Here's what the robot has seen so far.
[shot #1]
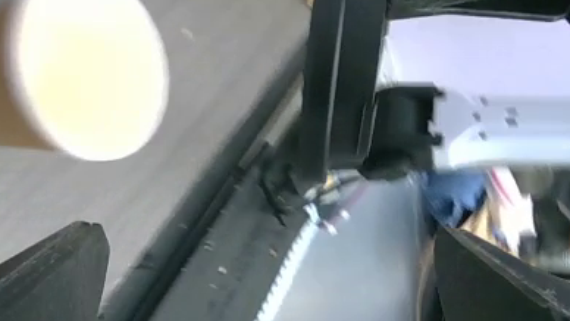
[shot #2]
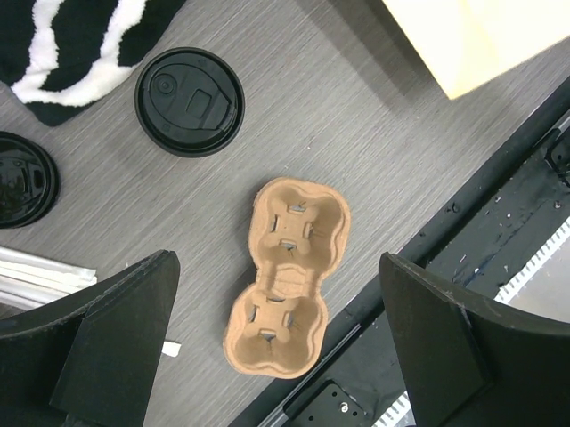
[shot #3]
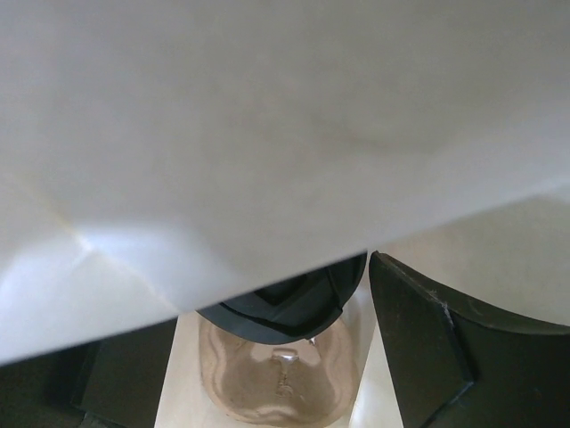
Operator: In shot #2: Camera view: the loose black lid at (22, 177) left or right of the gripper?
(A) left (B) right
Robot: A
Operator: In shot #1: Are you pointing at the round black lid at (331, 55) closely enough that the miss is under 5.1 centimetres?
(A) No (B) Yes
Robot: B
